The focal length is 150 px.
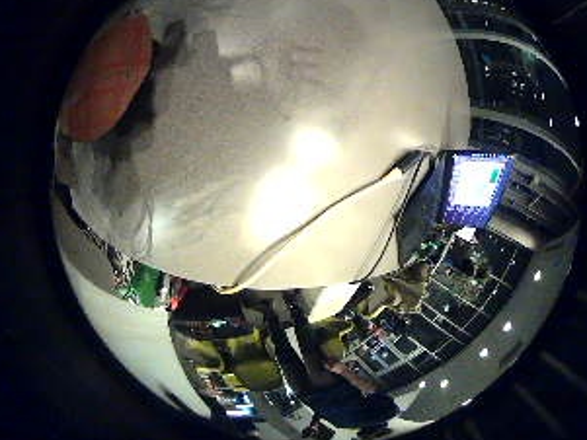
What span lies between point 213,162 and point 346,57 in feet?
0.501

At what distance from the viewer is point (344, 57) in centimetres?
7.3

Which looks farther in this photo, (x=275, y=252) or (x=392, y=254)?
(x=392, y=254)

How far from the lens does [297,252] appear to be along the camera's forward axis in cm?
17.8

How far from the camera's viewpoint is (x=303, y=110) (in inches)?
3.72

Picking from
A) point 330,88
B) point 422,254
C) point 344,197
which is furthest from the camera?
point 422,254

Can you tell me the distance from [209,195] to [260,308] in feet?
4.870

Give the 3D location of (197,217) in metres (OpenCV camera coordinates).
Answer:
(-0.079, 0.001, 0.112)

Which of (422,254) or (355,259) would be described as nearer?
(355,259)

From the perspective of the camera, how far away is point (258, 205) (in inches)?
4.99

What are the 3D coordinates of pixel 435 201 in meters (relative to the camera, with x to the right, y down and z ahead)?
(0.431, -0.027, 0.317)

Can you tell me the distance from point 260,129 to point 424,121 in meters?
0.292

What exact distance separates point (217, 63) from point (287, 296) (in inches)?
66.76

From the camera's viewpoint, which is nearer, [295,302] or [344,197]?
[344,197]

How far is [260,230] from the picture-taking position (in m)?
0.142

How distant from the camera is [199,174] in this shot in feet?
0.313

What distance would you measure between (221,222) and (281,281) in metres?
0.116

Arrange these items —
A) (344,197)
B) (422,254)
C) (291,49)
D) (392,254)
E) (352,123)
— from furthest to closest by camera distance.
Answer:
(422,254) > (392,254) > (344,197) > (352,123) > (291,49)

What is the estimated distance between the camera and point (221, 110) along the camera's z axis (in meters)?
0.076

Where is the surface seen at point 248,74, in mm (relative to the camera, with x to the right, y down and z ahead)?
(-37, -96, 67)

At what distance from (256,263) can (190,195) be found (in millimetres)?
97

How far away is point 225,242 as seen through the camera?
134 mm

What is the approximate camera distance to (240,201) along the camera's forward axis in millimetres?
119
